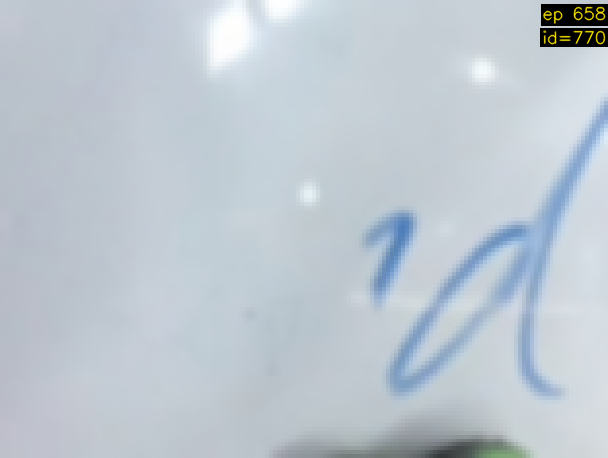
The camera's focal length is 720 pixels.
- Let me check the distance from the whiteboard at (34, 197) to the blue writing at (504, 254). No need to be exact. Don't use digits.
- six centimetres
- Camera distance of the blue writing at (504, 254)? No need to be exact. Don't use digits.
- ten centimetres
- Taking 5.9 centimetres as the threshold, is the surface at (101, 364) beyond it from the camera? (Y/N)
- Y
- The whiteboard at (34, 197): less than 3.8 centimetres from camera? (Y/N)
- N
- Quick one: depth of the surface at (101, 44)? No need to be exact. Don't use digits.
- eight centimetres
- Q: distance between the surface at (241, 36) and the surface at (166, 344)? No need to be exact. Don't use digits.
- four centimetres
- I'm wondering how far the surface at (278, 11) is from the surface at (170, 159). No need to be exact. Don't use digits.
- two centimetres
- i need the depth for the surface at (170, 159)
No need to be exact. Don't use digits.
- eight centimetres
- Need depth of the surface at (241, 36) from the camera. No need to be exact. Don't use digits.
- eight centimetres
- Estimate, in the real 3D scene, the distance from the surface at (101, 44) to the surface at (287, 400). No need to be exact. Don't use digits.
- five centimetres
